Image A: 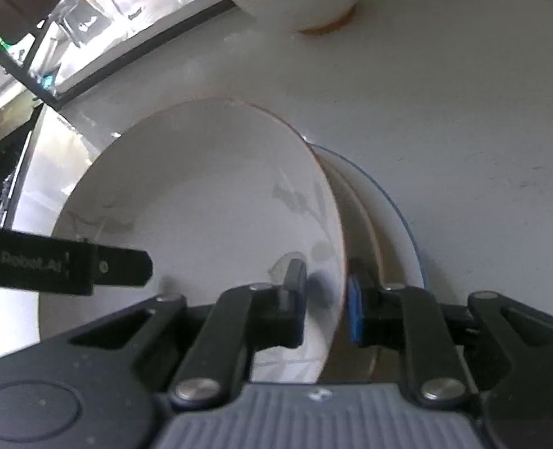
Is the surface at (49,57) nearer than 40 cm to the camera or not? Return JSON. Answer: {"estimate": false}
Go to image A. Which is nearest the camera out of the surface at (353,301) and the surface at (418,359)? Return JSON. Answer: {"estimate": "surface at (418,359)"}
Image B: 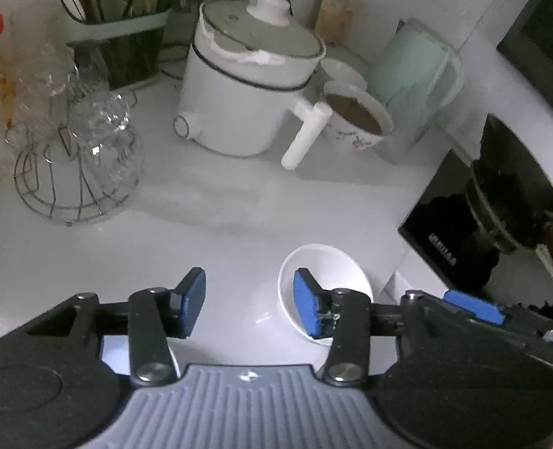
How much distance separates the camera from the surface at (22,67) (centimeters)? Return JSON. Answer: {"estimate_cm": 25.5}
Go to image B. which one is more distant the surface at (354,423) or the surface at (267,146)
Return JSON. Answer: {"estimate": "surface at (267,146)"}
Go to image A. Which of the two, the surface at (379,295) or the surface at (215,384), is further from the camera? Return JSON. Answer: {"estimate": "surface at (379,295)"}
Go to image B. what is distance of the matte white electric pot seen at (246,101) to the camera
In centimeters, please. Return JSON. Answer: {"estimate_cm": 37.4}
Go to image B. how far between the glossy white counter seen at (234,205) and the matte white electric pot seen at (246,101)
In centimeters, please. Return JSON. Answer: {"estimate_cm": 13.3}
